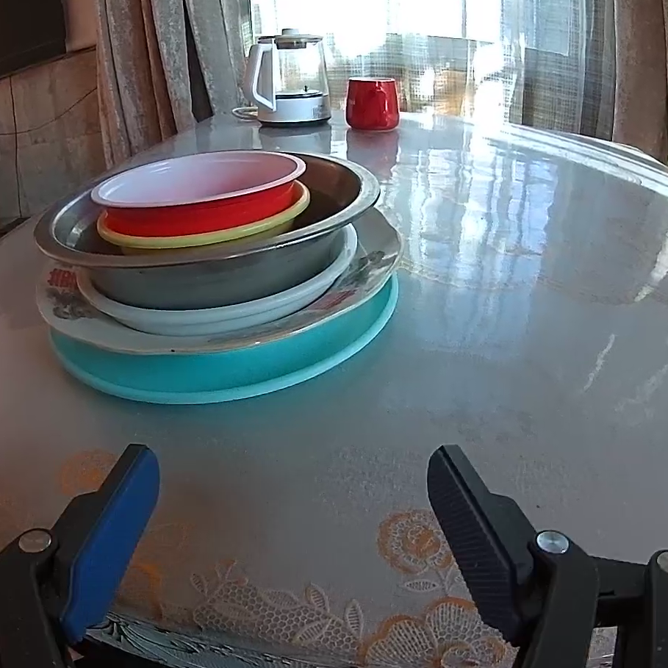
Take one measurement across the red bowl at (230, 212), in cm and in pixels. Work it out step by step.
Real size ≈ 9.0 cm
Edge pixels: (108, 227), (295, 199)
Apparent size = √((295 - 108)² + (227 - 199)²) = 189 px
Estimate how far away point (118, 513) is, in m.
0.082
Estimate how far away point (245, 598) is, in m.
0.118
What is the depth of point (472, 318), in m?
0.230
